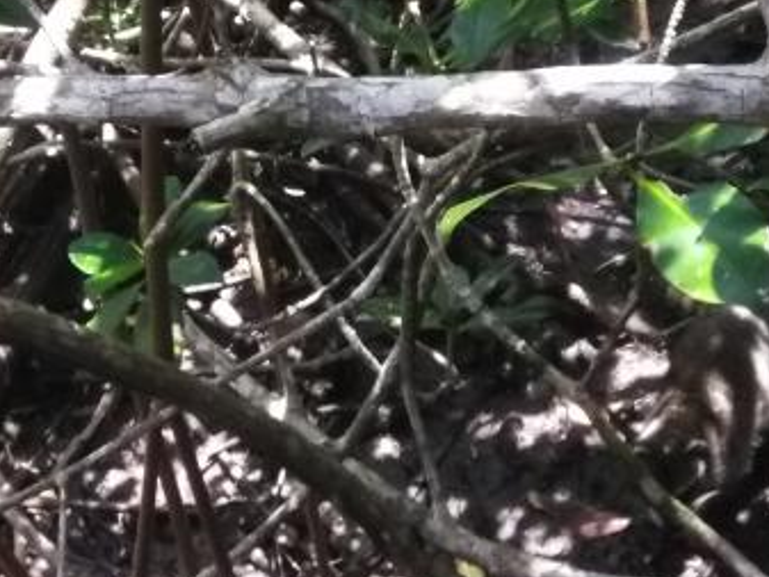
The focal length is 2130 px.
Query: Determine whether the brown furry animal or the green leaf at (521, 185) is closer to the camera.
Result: the green leaf
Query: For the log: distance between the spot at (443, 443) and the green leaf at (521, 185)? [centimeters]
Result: 70 cm
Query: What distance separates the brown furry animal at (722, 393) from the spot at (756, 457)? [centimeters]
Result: 7 cm
